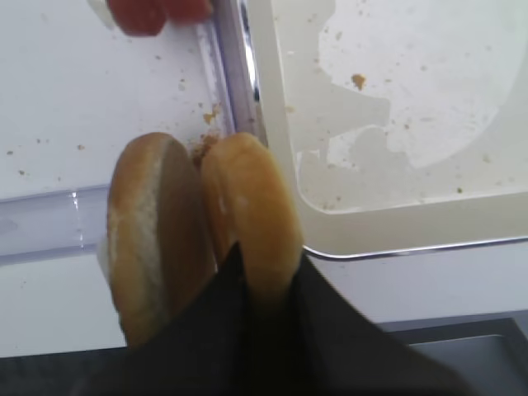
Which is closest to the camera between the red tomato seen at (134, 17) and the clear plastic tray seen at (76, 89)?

The red tomato.

